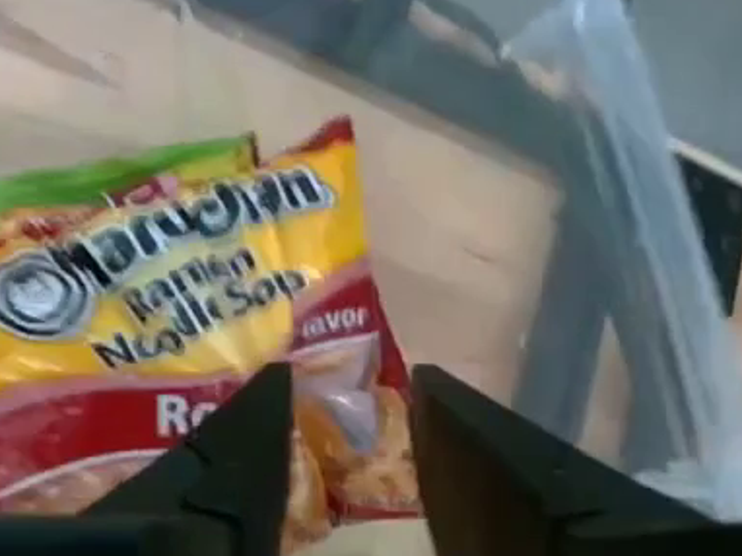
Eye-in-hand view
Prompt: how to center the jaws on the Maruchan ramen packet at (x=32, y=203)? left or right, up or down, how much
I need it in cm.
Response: left by 8.6 cm; up by 1.3 cm

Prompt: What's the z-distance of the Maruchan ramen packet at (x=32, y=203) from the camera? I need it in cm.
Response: approx. 18.2 cm

